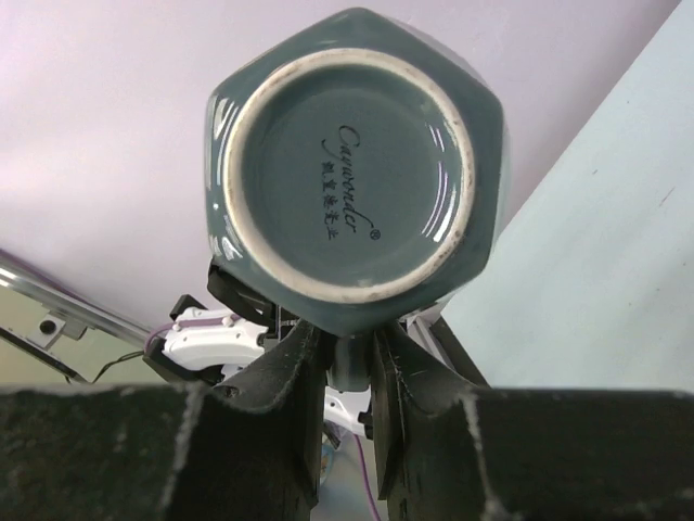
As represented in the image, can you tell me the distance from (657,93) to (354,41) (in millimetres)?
692

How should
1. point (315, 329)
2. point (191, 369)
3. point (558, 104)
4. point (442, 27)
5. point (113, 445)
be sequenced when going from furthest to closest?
point (558, 104), point (442, 27), point (191, 369), point (315, 329), point (113, 445)

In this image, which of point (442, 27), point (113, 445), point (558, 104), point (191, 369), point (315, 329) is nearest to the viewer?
point (113, 445)

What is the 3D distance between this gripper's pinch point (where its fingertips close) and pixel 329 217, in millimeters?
70

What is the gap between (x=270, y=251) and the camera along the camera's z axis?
8.3 cm

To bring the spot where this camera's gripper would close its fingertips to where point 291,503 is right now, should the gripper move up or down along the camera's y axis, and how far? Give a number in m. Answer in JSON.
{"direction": "down", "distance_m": 0.023}

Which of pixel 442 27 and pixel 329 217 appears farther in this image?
pixel 442 27

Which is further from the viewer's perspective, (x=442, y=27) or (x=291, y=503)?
(x=442, y=27)

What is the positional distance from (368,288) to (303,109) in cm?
3.7

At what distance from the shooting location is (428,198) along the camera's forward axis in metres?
0.083

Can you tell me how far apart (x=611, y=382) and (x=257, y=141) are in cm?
47.2

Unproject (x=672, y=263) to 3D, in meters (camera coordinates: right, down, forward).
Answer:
(0.336, 0.000, 0.438)

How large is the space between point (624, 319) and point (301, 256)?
483 mm

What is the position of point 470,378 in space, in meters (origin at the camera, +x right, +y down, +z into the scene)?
(0.175, 0.170, 0.628)

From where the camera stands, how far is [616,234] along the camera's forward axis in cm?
52.2

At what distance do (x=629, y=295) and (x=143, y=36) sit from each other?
730mm

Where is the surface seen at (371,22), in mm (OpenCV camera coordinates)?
(4, -46, 80)

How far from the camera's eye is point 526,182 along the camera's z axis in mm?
767

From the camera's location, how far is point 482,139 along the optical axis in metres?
0.081

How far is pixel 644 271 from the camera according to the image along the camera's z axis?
18.15 inches

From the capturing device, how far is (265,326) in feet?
1.295

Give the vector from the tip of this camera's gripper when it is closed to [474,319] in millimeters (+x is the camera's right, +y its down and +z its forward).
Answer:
(202, 75, 545)

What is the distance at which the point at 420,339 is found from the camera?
0.796 m

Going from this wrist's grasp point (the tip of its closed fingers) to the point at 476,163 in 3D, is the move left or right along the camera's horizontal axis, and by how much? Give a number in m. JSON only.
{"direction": "right", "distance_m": 0.025}

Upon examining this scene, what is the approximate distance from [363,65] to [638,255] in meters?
0.519

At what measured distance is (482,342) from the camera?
64.7 cm

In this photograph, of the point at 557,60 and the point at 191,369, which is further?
the point at 557,60
